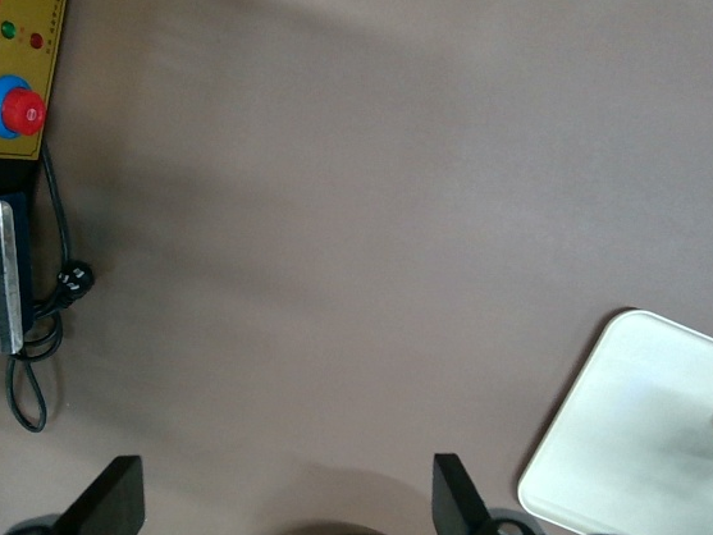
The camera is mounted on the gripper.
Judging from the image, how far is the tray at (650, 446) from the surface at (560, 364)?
Roughly 138 millimetres.

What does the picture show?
A mostly bare grey-beige surface with a pale rounded-corner tray at lower right, a yellow panel with a red button and black cable at left, and two dark gripper fingers at the bottom.

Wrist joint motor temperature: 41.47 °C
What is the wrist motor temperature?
The wrist motor temperature is 41.47 °C.

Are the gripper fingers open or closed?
Open, spread apart

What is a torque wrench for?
It tightens bolts or nuts to a set torque.

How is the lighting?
Dim and uneven, with soft shadows

